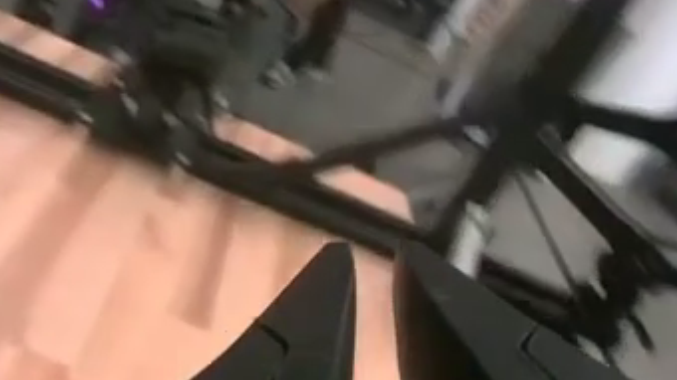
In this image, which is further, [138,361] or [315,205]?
[315,205]

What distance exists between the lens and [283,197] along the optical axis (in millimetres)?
733

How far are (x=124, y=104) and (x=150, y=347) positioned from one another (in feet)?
0.945

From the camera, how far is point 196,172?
2.317ft

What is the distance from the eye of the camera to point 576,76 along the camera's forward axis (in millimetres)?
627

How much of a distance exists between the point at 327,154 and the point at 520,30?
2.240 m

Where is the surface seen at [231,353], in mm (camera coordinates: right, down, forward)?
(-11, 17, 66)

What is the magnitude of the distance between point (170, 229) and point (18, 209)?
13.5 cm

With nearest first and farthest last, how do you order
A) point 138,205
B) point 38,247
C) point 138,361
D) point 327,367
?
point 327,367 → point 138,361 → point 38,247 → point 138,205

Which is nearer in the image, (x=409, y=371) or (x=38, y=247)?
(x=409, y=371)

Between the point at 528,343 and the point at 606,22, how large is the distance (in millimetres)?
605

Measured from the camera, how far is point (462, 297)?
0.084 meters

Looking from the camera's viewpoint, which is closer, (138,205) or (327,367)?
(327,367)

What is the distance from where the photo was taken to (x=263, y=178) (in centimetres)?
72.7

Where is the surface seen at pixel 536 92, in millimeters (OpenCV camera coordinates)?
(197, -98, 642)

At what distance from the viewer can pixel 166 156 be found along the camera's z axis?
26.95 inches

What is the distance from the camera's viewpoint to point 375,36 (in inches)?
154.82

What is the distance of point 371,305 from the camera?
669 mm

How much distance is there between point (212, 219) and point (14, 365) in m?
0.264

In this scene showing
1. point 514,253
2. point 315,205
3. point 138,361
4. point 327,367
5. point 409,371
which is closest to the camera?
point 327,367

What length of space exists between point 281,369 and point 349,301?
0.070ft

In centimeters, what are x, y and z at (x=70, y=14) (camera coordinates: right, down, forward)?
(-85.0, -55.6, 199.6)

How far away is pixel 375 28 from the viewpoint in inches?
154.17
